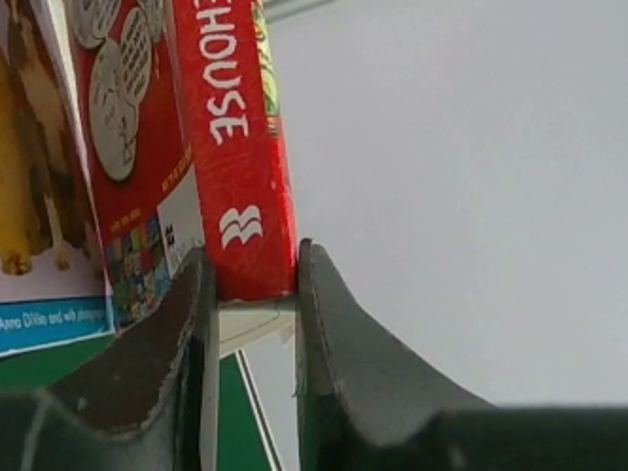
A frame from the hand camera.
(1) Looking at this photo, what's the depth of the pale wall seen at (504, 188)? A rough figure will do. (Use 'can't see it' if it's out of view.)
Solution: approximately 859 millimeters
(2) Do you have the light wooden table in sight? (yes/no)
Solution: no
